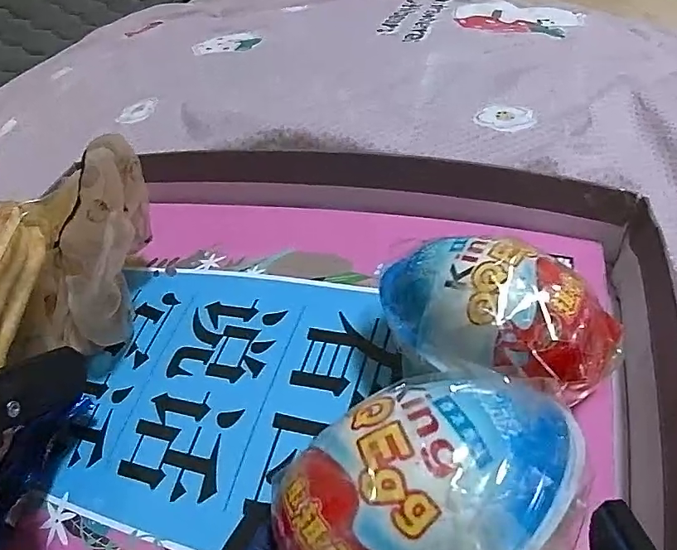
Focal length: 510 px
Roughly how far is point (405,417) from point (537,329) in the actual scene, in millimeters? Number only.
53
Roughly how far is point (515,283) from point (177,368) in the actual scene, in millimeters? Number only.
126
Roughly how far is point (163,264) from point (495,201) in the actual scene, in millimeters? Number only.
154
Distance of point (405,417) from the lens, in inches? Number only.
3.5
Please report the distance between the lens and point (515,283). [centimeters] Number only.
12.9
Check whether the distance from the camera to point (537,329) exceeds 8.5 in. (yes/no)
no
